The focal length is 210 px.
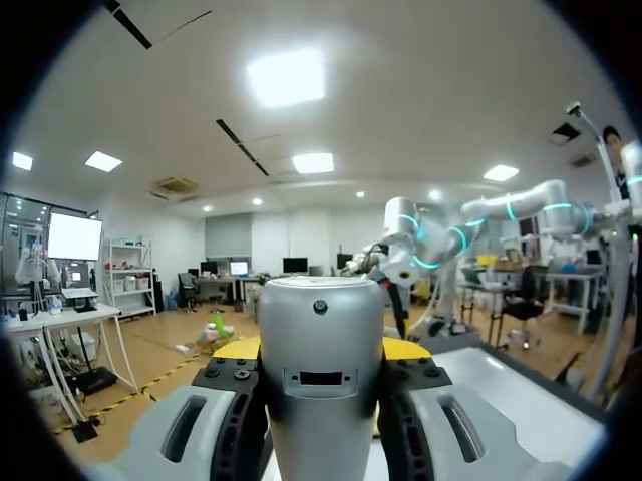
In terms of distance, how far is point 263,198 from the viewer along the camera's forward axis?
14.543ft

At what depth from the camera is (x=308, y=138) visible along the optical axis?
2482mm

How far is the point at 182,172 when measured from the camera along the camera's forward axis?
9.201 feet

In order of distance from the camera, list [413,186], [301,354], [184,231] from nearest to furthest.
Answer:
[301,354], [413,186], [184,231]

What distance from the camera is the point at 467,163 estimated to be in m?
2.90

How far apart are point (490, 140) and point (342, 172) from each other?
2.57 m

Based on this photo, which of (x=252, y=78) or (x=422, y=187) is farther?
(x=422, y=187)

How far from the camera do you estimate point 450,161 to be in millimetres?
2948

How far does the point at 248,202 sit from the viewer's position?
14.993ft

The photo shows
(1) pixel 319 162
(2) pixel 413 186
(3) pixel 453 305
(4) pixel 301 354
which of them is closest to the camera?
(4) pixel 301 354

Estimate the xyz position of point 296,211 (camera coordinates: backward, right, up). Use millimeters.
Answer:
(-5154, -728, 890)

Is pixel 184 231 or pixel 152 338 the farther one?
pixel 184 231

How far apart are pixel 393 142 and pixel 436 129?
2.149ft

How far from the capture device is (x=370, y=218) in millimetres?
5170

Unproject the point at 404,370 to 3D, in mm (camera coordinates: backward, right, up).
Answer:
(-68, 30, -47)

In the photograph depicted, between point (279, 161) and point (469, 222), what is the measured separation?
298.7 cm

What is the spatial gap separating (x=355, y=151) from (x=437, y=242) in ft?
8.92

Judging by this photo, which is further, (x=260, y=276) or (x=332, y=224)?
(x=332, y=224)

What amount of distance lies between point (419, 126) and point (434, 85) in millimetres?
765

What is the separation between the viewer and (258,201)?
461.8 centimetres

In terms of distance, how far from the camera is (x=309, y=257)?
5.06 metres

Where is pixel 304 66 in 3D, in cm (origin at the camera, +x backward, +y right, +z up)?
(-120.6, -16.9, 142.4)

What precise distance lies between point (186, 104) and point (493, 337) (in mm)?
4335
